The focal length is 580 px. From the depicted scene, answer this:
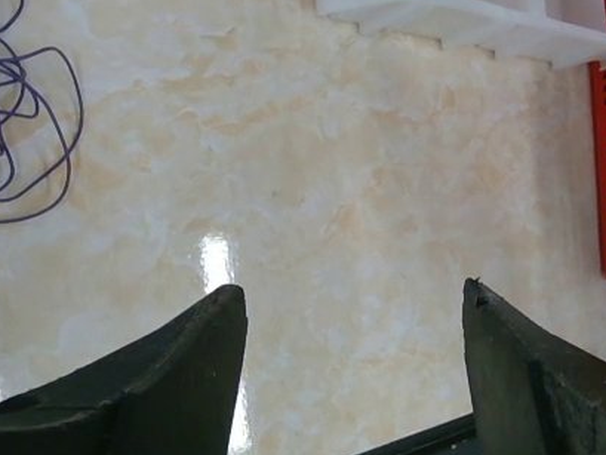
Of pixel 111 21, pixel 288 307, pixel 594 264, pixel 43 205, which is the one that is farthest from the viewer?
pixel 594 264

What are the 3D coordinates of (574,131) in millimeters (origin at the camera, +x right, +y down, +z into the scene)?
(293, -104, 603)

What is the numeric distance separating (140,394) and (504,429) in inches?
2.53

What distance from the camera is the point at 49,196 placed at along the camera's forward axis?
33.8 cm

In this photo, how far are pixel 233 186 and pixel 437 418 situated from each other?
25.6 cm

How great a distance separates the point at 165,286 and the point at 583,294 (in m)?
0.441

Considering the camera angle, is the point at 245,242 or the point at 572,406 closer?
the point at 572,406

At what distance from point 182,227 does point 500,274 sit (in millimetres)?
302

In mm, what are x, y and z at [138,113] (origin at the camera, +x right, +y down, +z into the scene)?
(-101, -71, 367)

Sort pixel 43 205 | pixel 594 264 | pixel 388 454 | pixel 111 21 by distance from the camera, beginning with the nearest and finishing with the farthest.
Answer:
1. pixel 43 205
2. pixel 111 21
3. pixel 388 454
4. pixel 594 264

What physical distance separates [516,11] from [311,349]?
0.312 metres

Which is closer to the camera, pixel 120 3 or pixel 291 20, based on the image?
pixel 120 3

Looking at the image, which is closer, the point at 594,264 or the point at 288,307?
the point at 288,307

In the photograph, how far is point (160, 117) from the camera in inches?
14.72

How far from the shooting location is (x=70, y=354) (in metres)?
0.338

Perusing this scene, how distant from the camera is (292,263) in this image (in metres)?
0.415

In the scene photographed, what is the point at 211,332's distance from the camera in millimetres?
116

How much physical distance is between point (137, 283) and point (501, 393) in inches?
11.37

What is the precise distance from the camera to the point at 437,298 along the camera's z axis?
48.3 centimetres

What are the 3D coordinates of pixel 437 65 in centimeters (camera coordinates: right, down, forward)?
(12.0, -14.3, 50.4)

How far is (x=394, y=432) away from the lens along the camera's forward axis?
449 mm

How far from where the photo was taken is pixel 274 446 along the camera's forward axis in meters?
0.397

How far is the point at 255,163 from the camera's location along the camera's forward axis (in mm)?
406
